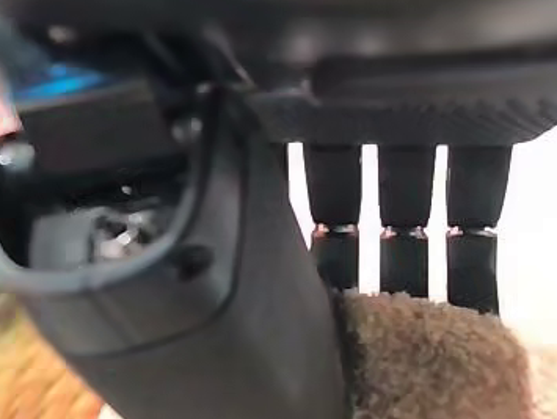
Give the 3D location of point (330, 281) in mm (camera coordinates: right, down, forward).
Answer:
(13, 18, 121)

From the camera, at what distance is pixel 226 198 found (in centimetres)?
6.0

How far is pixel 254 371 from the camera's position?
67 mm

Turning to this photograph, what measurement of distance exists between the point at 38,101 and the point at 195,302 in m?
0.028

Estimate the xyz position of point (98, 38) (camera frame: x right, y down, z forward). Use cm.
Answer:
(-1.9, -1.8, 5.9)

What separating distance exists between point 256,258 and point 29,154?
30mm

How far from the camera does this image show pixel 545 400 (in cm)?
8.1

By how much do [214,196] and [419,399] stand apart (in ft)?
0.196

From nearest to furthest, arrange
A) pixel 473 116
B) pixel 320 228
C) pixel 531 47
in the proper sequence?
pixel 531 47, pixel 473 116, pixel 320 228

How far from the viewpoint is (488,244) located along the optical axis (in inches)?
4.72

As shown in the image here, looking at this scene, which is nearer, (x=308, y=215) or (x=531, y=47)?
(x=531, y=47)

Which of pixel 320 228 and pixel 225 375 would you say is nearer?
pixel 225 375

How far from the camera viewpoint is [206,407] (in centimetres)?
6.9

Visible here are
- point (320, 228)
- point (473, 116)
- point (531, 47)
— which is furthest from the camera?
point (320, 228)

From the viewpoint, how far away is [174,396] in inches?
2.65

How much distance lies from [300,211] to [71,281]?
0.096 metres

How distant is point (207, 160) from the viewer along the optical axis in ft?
0.196

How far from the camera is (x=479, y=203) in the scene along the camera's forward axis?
0.115 meters

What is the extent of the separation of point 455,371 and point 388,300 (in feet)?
0.064

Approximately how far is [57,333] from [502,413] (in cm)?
7.5

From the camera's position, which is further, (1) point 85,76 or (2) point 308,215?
(2) point 308,215

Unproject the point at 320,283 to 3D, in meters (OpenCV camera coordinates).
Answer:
(0.008, 0.013, 0.085)

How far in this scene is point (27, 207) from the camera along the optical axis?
67mm
